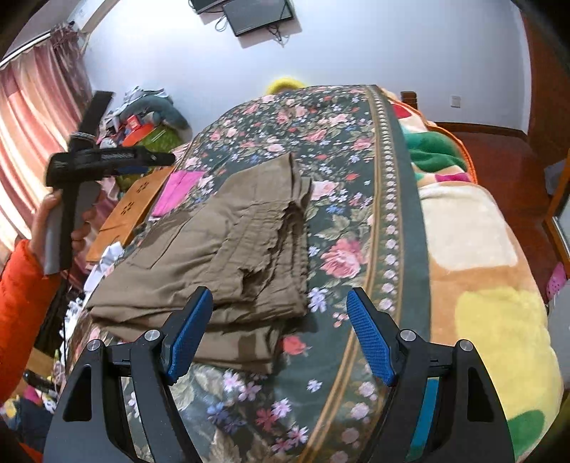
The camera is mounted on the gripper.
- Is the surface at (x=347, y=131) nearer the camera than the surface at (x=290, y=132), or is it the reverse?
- The surface at (x=347, y=131)
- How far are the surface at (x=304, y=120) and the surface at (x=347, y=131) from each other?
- 19.6 centimetres
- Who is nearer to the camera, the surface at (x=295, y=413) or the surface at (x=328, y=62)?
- The surface at (x=295, y=413)
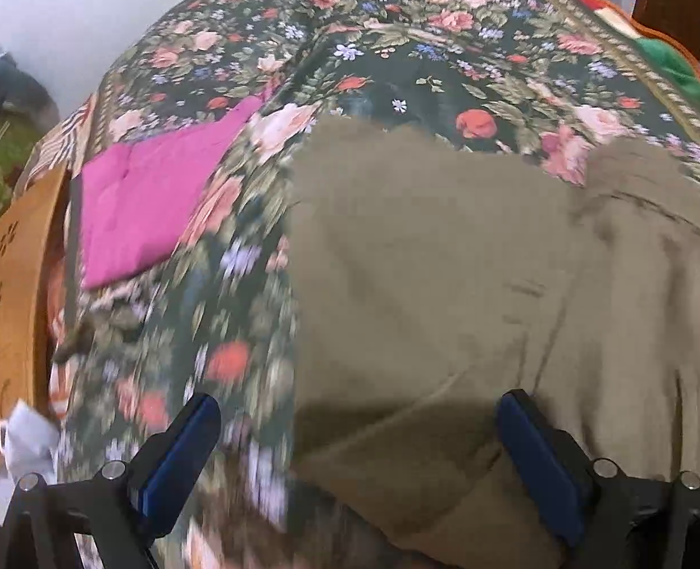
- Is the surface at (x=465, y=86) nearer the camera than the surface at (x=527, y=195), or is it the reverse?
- The surface at (x=527, y=195)
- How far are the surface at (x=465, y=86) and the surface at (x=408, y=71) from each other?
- 4.2 centimetres
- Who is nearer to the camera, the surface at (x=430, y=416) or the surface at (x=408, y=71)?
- The surface at (x=430, y=416)
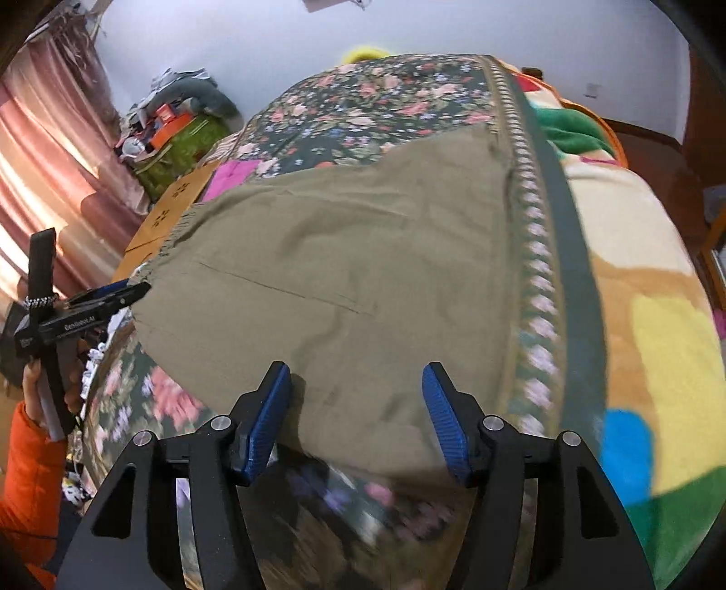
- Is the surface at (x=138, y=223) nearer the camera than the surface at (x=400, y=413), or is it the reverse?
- The surface at (x=400, y=413)
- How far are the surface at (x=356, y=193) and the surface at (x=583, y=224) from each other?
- 20.3 centimetres
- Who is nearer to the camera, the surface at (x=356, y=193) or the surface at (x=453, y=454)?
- The surface at (x=453, y=454)
